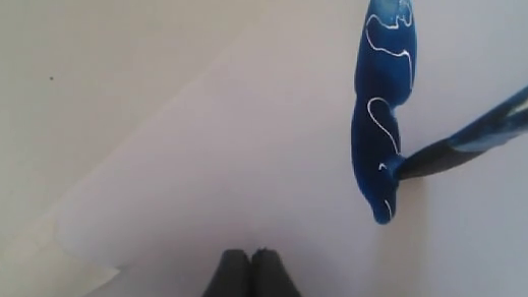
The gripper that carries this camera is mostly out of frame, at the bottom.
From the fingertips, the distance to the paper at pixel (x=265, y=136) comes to 4.8 cm.
